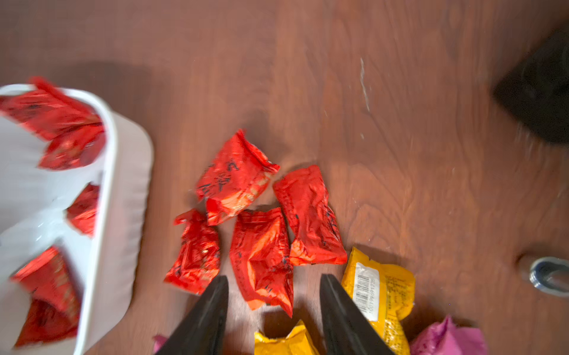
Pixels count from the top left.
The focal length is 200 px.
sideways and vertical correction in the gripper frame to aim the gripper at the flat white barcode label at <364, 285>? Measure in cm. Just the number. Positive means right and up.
7.5, -6.9

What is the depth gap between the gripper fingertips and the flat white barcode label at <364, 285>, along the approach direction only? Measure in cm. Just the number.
5.2

